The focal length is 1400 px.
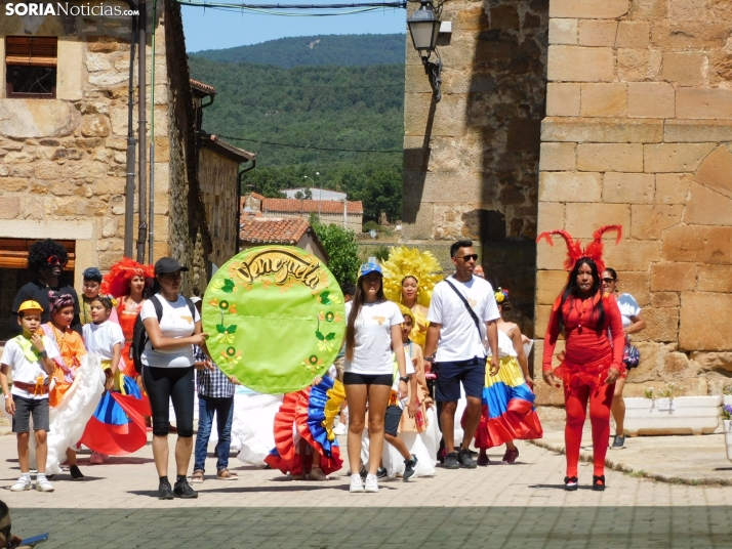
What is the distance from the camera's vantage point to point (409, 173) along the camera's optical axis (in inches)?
680

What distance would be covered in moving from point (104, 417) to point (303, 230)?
52.9 m

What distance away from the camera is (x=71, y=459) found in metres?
10.8

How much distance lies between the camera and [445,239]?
17156 mm

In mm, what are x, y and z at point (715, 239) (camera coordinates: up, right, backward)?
(363, 3578, -14320)

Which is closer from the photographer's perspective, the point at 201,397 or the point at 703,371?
the point at 201,397

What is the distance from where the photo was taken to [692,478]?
9.70 meters

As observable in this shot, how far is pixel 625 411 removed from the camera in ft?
42.7

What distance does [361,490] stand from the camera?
31.5 ft

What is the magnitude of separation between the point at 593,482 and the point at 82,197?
880 centimetres

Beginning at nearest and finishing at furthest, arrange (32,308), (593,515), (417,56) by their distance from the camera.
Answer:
(593,515)
(32,308)
(417,56)

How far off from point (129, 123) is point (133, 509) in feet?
28.4

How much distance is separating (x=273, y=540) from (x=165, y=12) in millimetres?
10863

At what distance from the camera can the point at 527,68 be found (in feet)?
55.7

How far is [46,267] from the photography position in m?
11.8

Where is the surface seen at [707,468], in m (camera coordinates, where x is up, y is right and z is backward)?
(-1.43, 2.52, -10.30)

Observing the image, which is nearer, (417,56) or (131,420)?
(131,420)

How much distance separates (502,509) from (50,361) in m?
3.63

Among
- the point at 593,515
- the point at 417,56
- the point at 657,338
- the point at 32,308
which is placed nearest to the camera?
the point at 593,515

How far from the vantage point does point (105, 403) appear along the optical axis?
457 inches

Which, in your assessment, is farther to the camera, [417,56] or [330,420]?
[417,56]

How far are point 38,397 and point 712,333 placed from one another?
7.26m

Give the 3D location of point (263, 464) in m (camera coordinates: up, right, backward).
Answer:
(-1.58, -0.85, -11.63)
